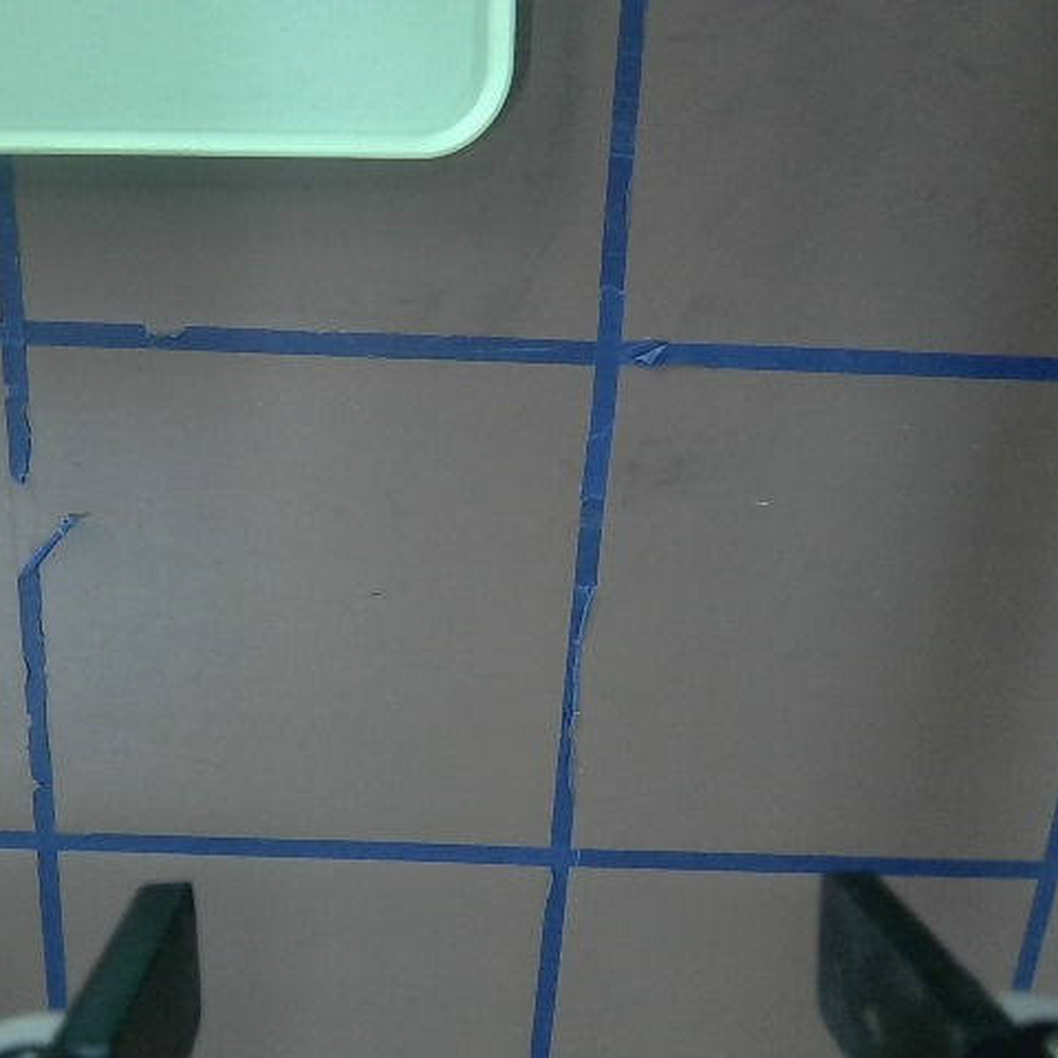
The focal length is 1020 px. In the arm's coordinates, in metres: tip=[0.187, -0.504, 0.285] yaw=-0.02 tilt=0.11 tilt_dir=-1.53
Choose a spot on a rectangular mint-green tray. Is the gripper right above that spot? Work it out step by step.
Rectangular mint-green tray: at (355, 78)
Going straight down, the gripper lands at: (453, 526)
Offset right in the picture: about -0.034 m
Offset up in the picture: about 0.176 m
Picture right, in the arm's axes = (cos(yaw), sin(yaw)) = (cos(-0.02), sin(-0.02)) = (1.000, -0.020)
Picture up, in the arm's axes = (-sin(yaw), cos(yaw)) = (0.020, 1.000)
Move = offset right * picture right + offset up * picture up = -0.034 * (1.000, -0.020) + 0.176 * (0.020, 1.000) = (-0.030, 0.177) m
Goal = tip + move = (0.187, -0.504) + (-0.030, 0.177) = (0.157, -0.327) m
Distance to move = sqrt((-0.030)^2 + 0.177^2) = 0.180 m
Lined up (within 0.02 m)? 0.180 >= 0.02, so no
